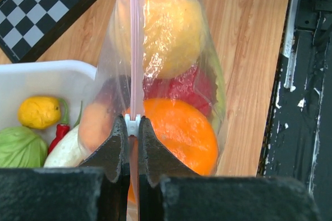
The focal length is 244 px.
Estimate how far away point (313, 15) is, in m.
0.406
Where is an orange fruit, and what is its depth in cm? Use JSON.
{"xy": [181, 130], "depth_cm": 16.5}
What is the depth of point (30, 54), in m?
0.498
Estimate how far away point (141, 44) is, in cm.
15.2
